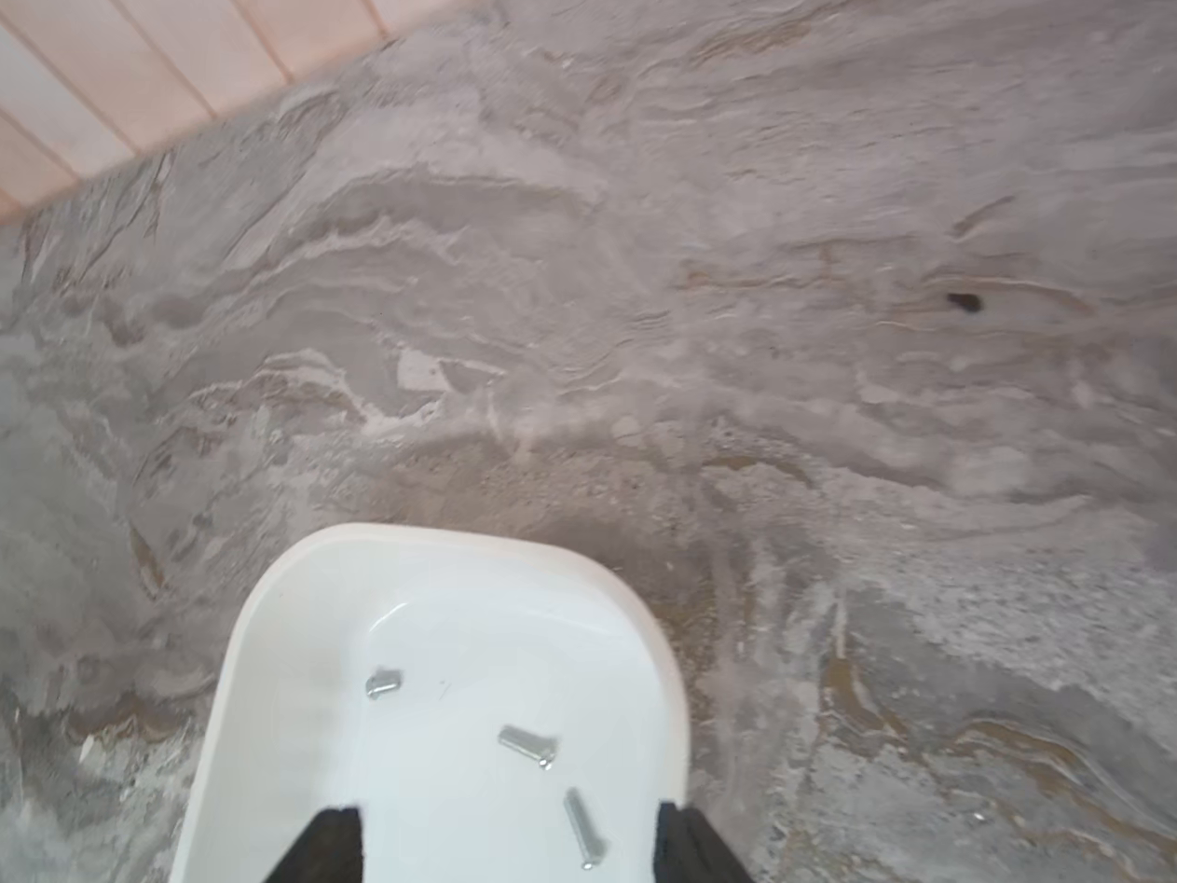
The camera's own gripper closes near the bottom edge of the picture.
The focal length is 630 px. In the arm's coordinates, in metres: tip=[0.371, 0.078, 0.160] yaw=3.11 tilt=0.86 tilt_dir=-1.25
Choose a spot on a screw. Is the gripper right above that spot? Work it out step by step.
Screw: at (588, 838)
Where the gripper would land: (672, 766)
Offset right in the picture ≈ -0.032 m
Offset up in the picture ≈ -0.023 m
Picture right, in the arm's axes = (cos(yaw), sin(yaw)) = (cos(3.11), sin(3.11)) = (-1.000, 0.032)
Picture up, in the arm's axes = (-sin(yaw), cos(yaw)) = (-0.032, -1.000)
Move = offset right × picture right + offset up × picture up = -0.032 × (-1.000, 0.032) + (-0.023) × (-0.032, -1.000) = (0.033, 0.022) m
Target = tip + move = (0.371, 0.078) + (0.033, 0.022) = (0.404, 0.100) m
Distance to move = √(0.033² + 0.022²) = 0.040 m
Lined up (within 0.02 m)? 0.040 ≥ 0.02, so no
